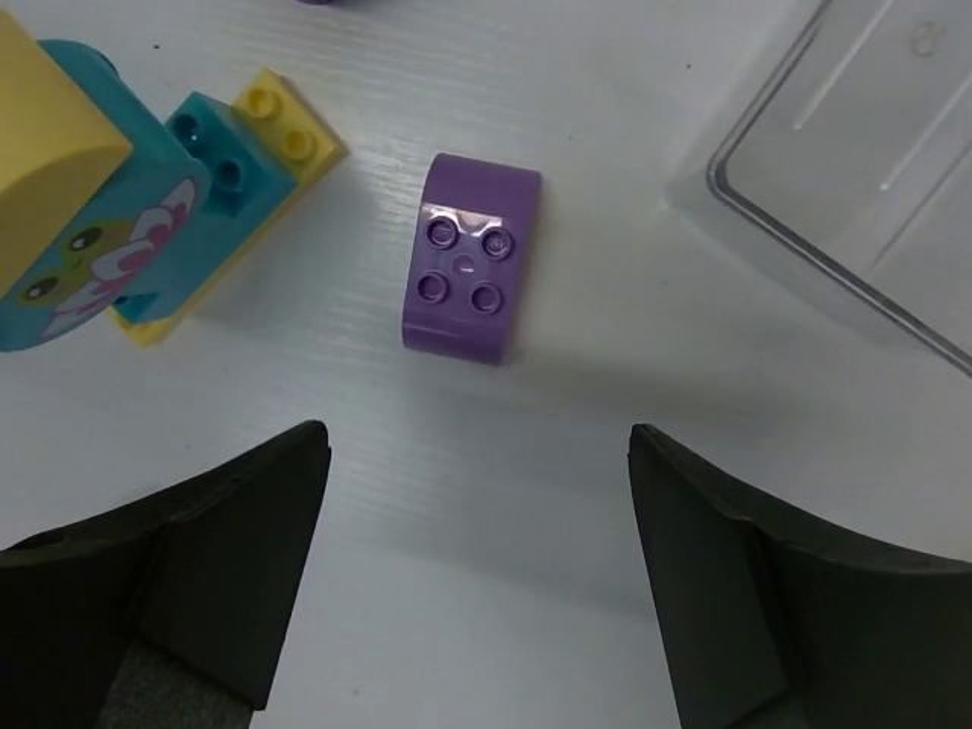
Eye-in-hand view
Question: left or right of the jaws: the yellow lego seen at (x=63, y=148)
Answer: left

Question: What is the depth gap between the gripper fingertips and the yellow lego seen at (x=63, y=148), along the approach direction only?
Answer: 0.8 centimetres

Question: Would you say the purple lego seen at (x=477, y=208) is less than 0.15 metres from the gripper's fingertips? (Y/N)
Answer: Y

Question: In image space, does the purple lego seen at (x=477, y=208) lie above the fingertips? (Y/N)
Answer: Y

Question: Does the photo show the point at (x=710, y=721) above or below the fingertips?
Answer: below

